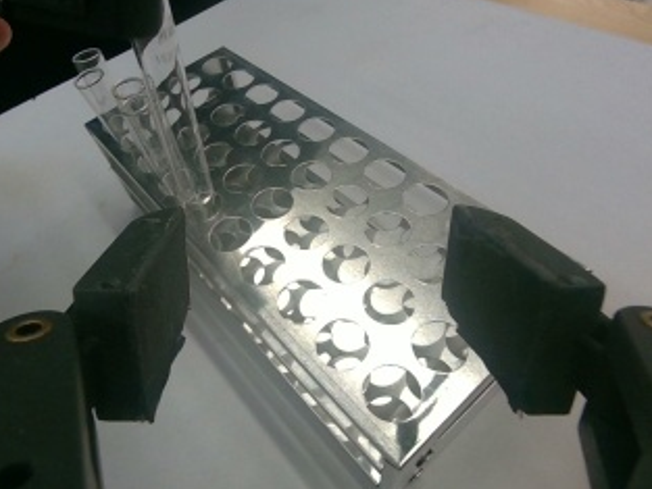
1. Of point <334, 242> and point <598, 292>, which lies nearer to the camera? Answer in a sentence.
Of point <598, 292> and point <334, 242>, the one nearer the lens is point <598, 292>.
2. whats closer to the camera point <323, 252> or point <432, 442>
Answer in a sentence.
In this photo, of point <323, 252> and point <432, 442>, the one closer to the camera is point <432, 442>.
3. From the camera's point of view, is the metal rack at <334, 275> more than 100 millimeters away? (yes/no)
yes
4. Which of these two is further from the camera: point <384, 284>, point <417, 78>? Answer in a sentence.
Comparing how far point <384, 284> and point <417, 78> are from the camera, the farther is point <417, 78>.
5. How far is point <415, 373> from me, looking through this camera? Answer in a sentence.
The camera is separated from point <415, 373> by 152 millimeters.
